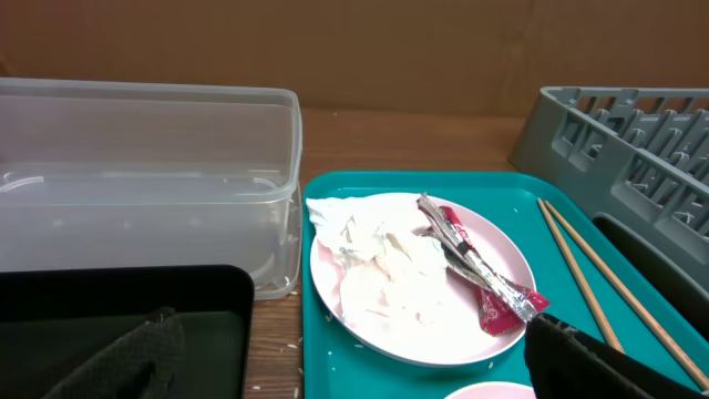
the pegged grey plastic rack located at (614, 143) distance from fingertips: 38.3 cm
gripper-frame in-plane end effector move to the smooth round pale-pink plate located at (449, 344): 6.8 cm right, 13.6 cm down
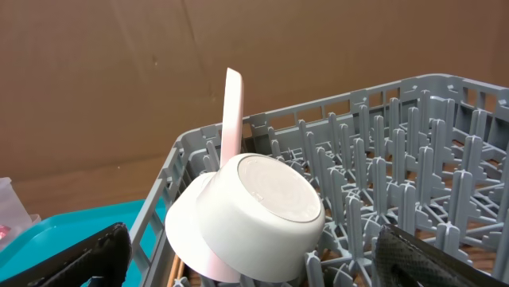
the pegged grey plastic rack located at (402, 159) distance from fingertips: 31.2 cm
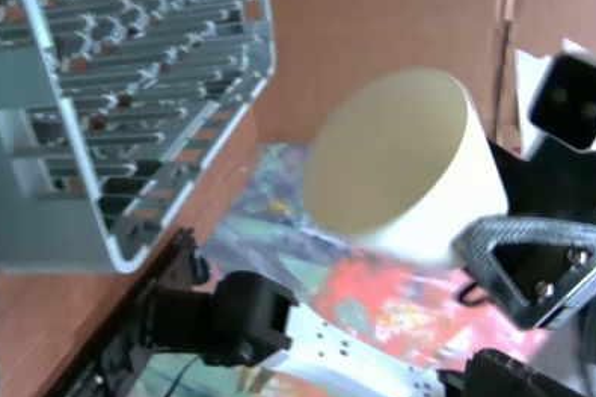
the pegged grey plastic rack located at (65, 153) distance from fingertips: 22.9 cm
